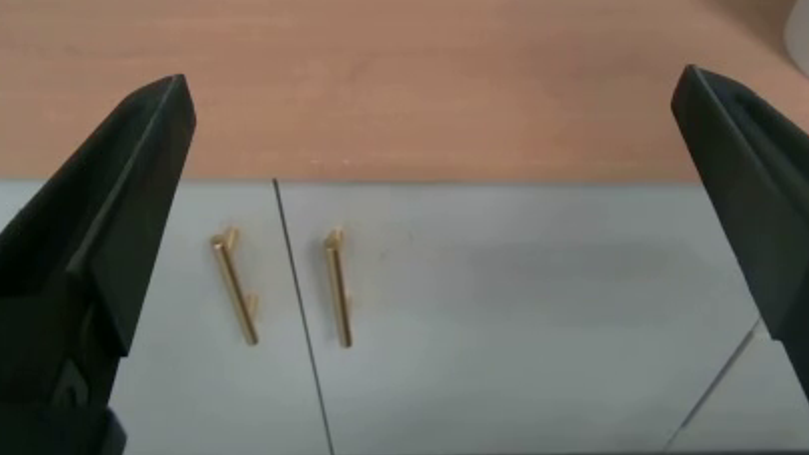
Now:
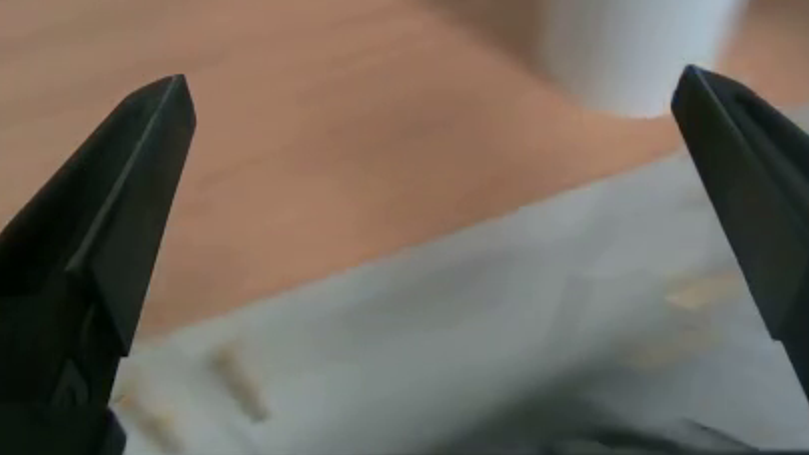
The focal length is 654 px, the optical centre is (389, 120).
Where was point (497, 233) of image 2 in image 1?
[681, 211]
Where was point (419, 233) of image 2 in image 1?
[595, 159]
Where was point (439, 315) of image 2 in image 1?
[572, 307]
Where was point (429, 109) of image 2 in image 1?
[637, 52]
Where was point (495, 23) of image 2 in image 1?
out of view
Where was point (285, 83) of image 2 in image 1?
out of view
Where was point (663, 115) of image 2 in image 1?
out of view
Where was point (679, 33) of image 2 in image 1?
out of view
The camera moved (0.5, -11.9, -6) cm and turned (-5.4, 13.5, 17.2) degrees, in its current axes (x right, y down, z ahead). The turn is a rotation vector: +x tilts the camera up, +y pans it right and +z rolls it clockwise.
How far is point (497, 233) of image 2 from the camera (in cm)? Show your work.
Same point in image 1: (681, 211)
Lens distortion: small
Corrected for the turn = (681, 211) rotated by (5.4, -13.5, -17.2) degrees = (516, 84)
Disparity in y = 84 − 233 = -149 px
Pixels from centre = 84 − 120 = -36 px
Depth = (focal length × move down − pixels from centre × move ahead) / disparity = (654 × (-11.9) − (-36) × (-6)) / (-149) = (-7782.6 − 216) / (-149) = -7998.6 / (-149) = 53.7 cm
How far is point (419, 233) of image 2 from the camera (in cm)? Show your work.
Same point in image 1: (595, 159)
Lens distortion: small
Corrected for the turn = (595, 159) rotated by (5.4, -13.5, -17.2) degrees = (430, 60)
Disparity in y = 60 − 233 = -173 px
Pixels from centre = 60 − 120 = -60 px
Depth = (focal length × move down − pixels from centre × move ahead) / disparity = (654 × (-11.9) − (-60) × (-6)) / (-173) = (-7782.6 − 360) / (-173) = -8142.6 / (-173) = 47.1 cm
